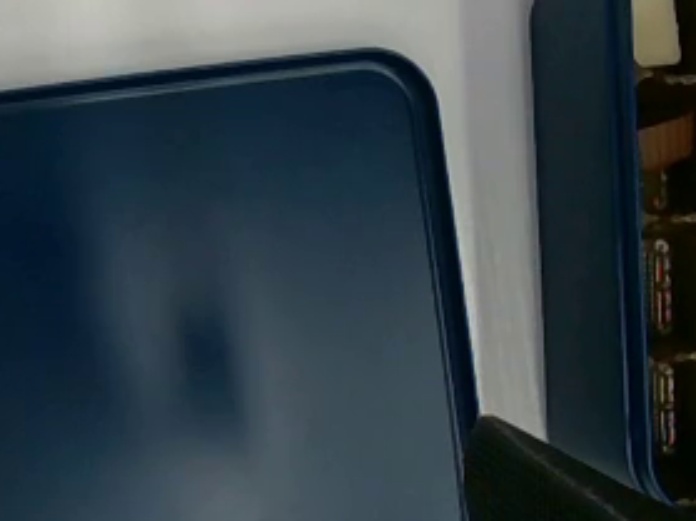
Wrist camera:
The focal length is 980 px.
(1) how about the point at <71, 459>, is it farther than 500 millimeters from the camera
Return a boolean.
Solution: false
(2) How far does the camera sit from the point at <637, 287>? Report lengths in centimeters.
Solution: 29.8
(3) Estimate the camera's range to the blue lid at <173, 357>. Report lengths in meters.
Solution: 0.319
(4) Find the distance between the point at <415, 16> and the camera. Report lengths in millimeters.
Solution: 343
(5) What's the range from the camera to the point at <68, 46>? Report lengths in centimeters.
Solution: 31.3
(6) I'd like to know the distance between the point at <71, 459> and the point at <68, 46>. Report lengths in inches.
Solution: 5.3
